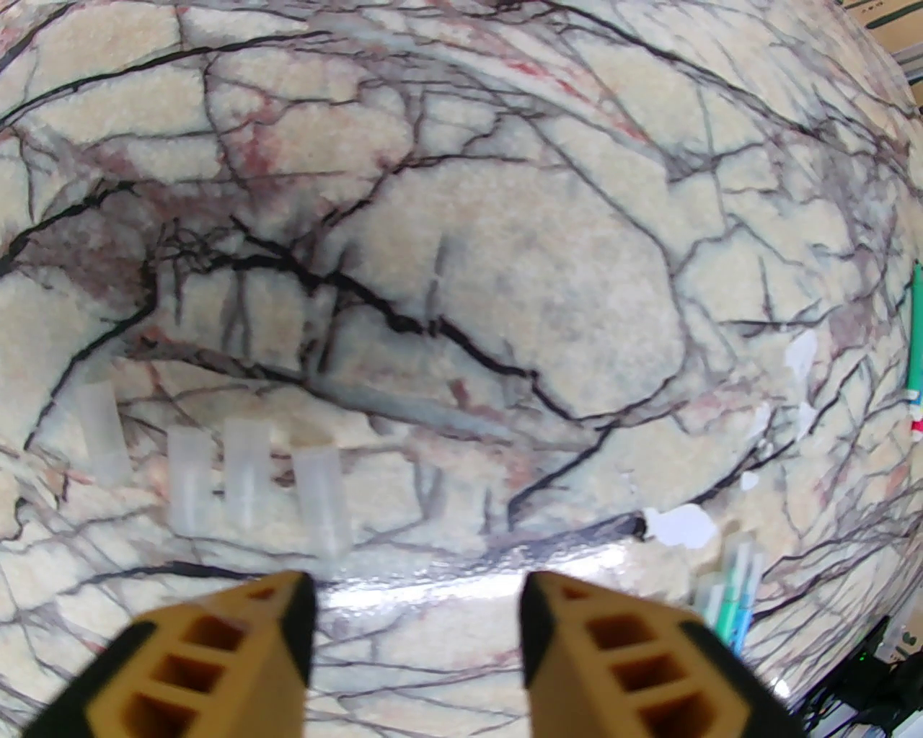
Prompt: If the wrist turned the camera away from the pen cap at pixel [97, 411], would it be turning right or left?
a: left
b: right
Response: b: right

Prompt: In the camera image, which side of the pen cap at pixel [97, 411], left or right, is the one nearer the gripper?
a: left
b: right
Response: b: right

